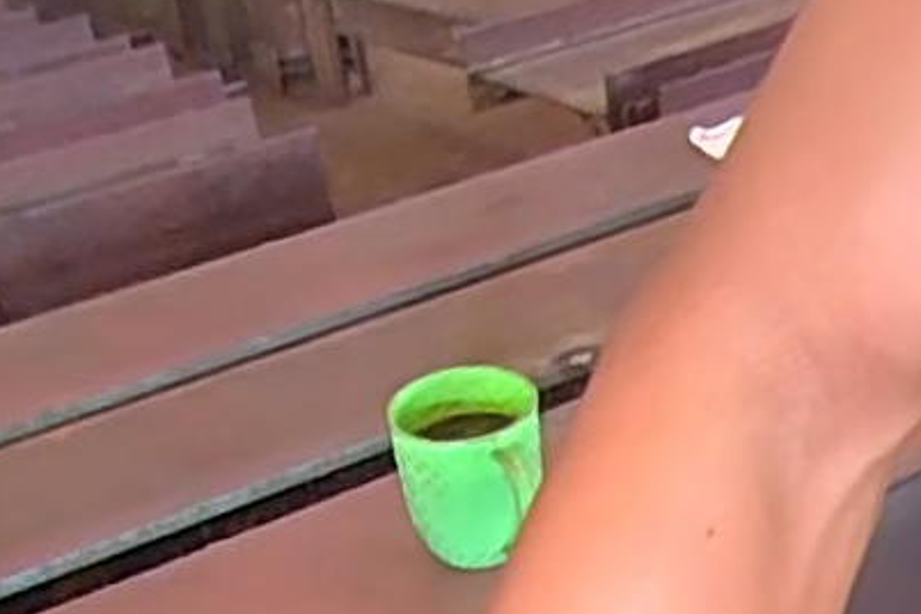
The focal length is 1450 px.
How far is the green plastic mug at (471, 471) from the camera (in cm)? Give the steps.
Opposite edges: (469, 364), (469, 571)
Physical span ≈ 10.5 cm
Span in the image = 571 - 364 = 207 px
Depth = focal length · physical span / span in the image = 1450 · 10.5 / 207 = 73.6 cm
